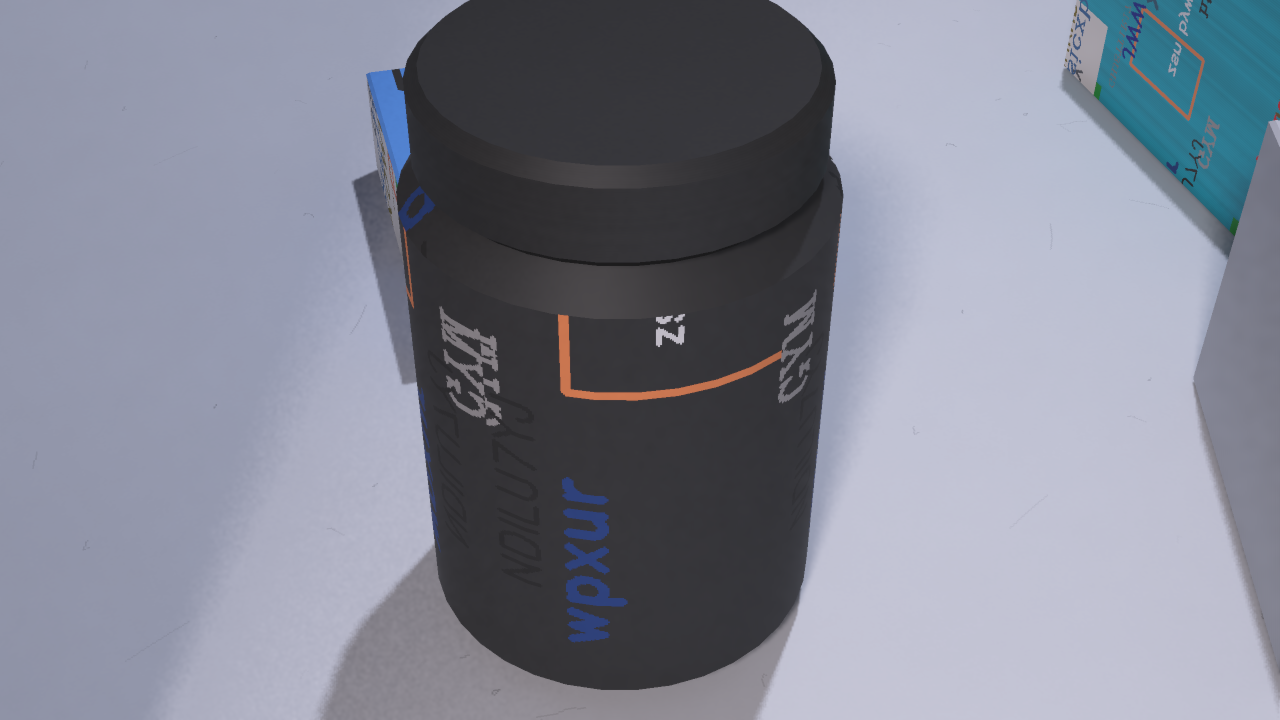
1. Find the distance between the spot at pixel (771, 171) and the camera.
The spot at pixel (771, 171) sits about 199 mm away.
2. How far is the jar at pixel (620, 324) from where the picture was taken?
That's 202 mm.
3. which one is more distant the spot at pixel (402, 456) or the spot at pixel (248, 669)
The spot at pixel (402, 456) lies farther out.
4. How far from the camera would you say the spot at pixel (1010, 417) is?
307 mm or so.
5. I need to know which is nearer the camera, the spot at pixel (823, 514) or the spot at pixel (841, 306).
The spot at pixel (823, 514) is the nearer one.
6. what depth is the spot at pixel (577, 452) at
Maybe 217 mm.
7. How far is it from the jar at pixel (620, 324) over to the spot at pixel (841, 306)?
Best guess: 140 mm.
